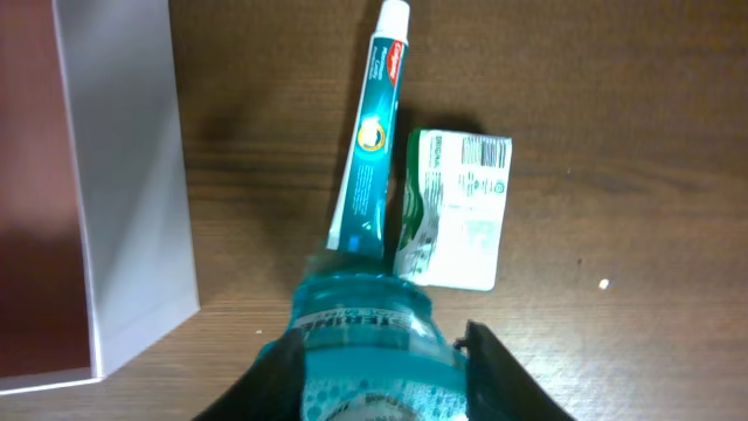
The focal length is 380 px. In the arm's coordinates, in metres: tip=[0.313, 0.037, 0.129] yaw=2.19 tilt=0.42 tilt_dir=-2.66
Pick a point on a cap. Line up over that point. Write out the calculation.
Cap: pixel (395, 30)
Spot straight below the gripper: (358, 262)
Offset right in the image ≈ 0.020 m
Offset up in the image ≈ 0.132 m
Image right, in the arm's axes = (cos(yaw), sin(yaw)) = (cos(2.19), sin(2.19)) = (-0.580, 0.814)
Image up, in the arm's axes = (-sin(yaw), cos(yaw)) = (-0.814, -0.580)
Move = offset right × image right + offset up × image up = 0.020 × (-0.580, 0.814) + 0.132 × (-0.814, -0.580) = (-0.119, -0.060) m
Target = tip + move = (0.313, 0.037) + (-0.119, -0.060) = (0.194, -0.023) m
Distance to move = √((-0.119)² + (-0.060)²) = 0.133 m
Already lined up (within 0.02 m)? 0.133 ≥ 0.02, so no
